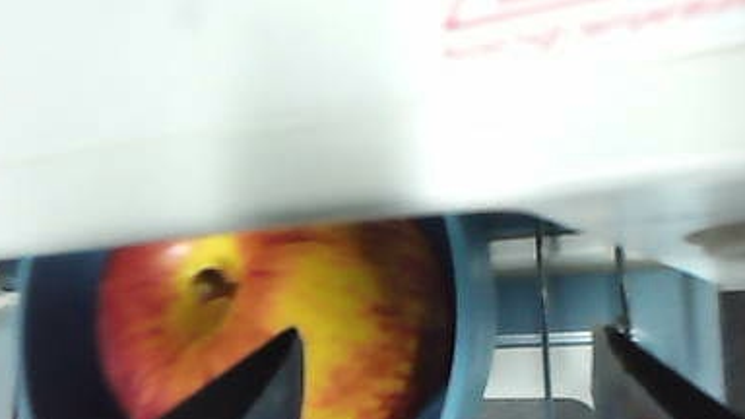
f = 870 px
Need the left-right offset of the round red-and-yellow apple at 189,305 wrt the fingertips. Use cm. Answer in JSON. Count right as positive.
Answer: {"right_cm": -5.4}
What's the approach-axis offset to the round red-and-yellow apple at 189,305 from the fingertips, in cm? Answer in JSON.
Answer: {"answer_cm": 4.3}
